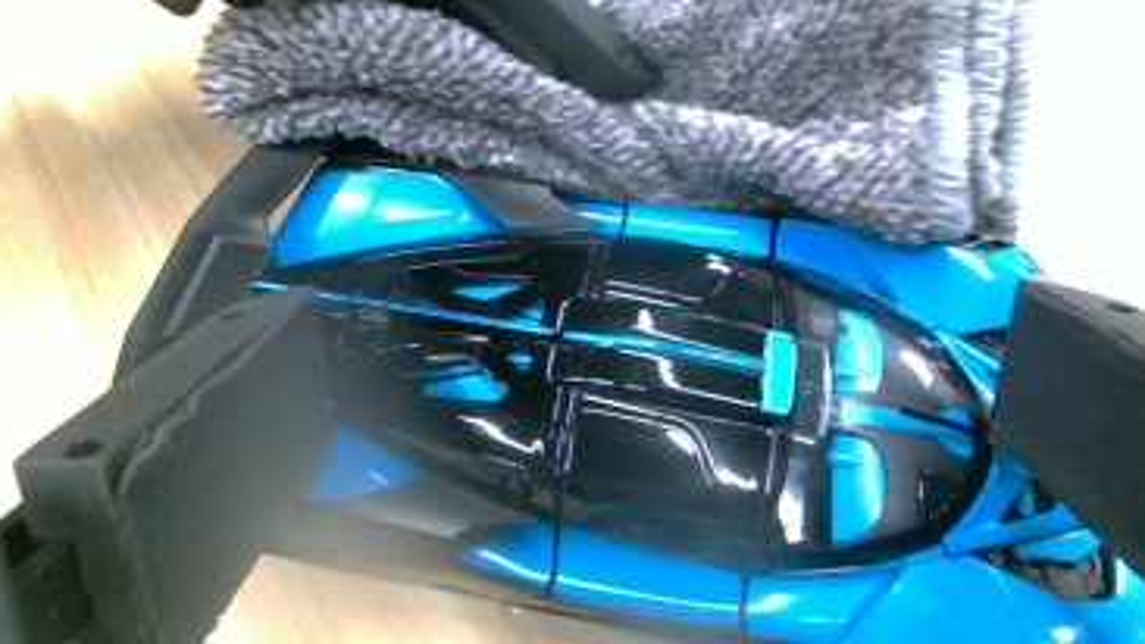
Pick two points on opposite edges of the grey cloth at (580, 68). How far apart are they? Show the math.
Real size: about 12.8 cm
Edges: (201, 68), (1024, 68)
Size in pixels = 1024 - 201 = 823 px
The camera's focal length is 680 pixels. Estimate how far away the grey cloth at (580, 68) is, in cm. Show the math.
Distance = focal length * real size / size in pixels = 680 * 12.8 / 823 = 10.6 cm
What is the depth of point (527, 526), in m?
0.089
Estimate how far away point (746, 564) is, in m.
0.086
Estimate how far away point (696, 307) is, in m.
0.093
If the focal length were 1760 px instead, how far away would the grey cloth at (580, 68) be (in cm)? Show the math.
Distance = focal length * real size / size in pixels = 1760 * 12.8 / 823 = 27.4 cm
